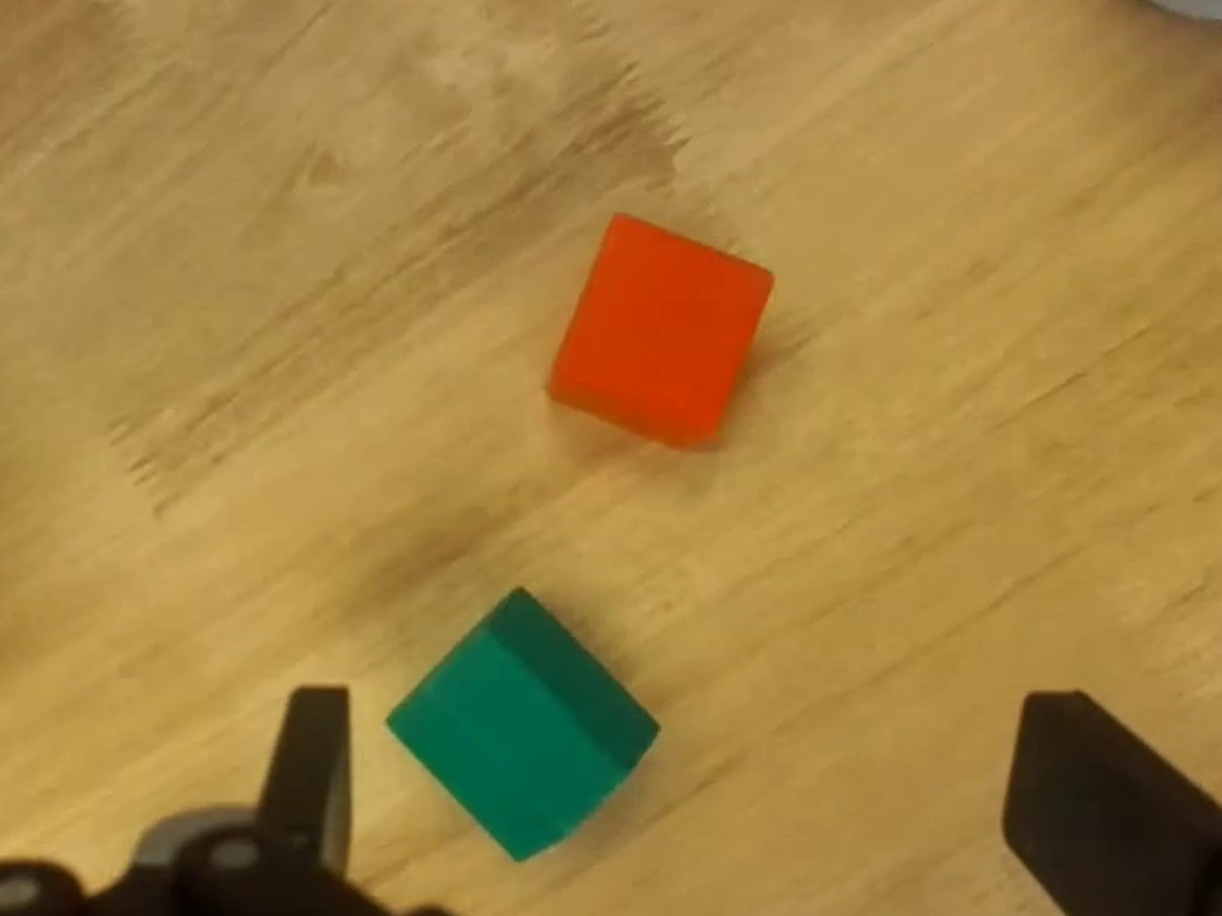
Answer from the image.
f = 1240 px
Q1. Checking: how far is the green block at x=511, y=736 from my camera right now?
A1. ~22.3 cm

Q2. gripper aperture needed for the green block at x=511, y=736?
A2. ~3.8 cm

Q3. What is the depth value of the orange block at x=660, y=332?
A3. ~23.0 cm

